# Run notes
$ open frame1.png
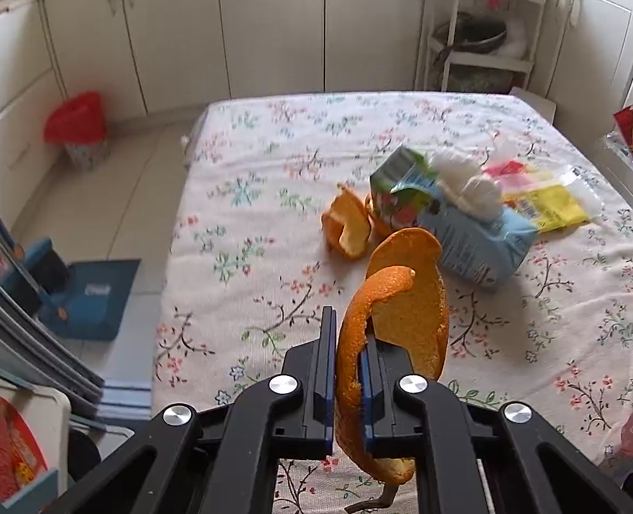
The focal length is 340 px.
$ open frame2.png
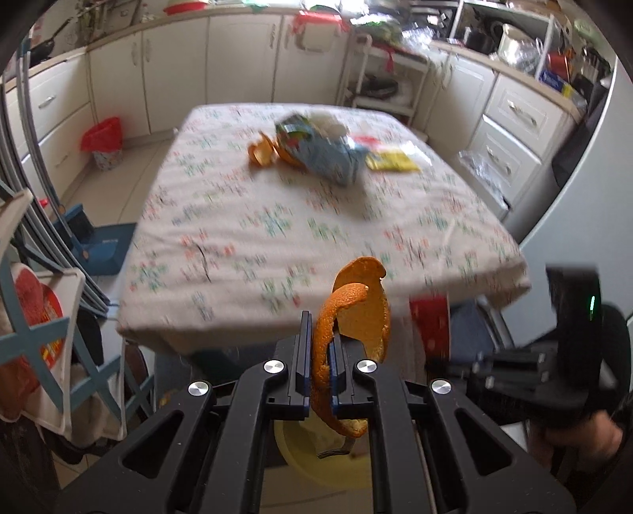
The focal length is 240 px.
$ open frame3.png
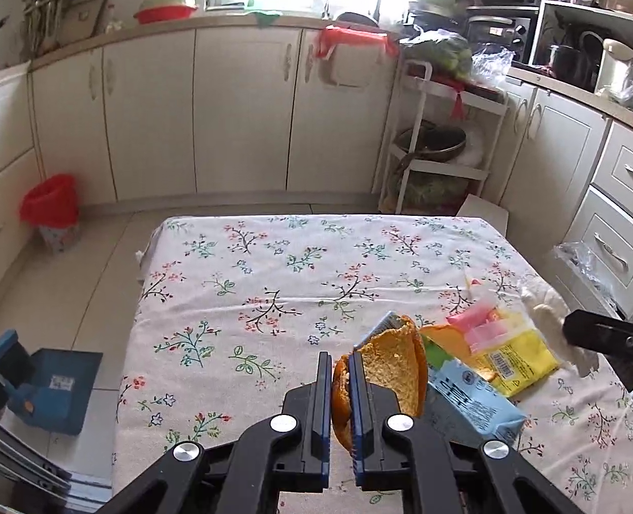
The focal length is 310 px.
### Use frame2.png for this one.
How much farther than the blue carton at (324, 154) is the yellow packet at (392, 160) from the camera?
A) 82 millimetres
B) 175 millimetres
A

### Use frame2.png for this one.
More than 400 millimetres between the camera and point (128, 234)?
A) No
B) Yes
B

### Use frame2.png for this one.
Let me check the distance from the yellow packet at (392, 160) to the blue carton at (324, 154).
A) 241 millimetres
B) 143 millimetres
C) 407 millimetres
B

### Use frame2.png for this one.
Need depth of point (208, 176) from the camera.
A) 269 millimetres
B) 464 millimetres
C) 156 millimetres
A

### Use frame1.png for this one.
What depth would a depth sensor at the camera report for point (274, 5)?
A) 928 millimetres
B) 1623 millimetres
A

